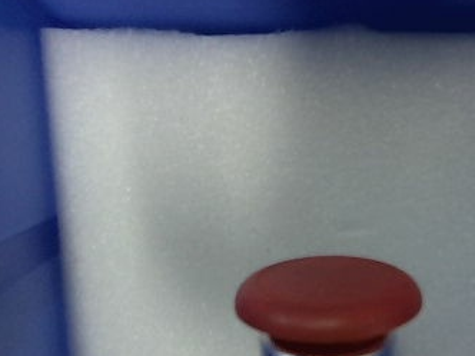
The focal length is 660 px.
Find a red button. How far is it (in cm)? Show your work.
Location: (318, 305)
Edge pixels: (236, 306), (421, 306)
Size in the image = 421 - 236 = 185 px
Real size ~ 4.2 cm
Distance = focal length * real size / size in the image = 660 * 4.2 / 185 = 15.0 cm
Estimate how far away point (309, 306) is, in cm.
14.1
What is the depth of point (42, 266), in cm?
18.4
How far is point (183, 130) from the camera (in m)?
0.187
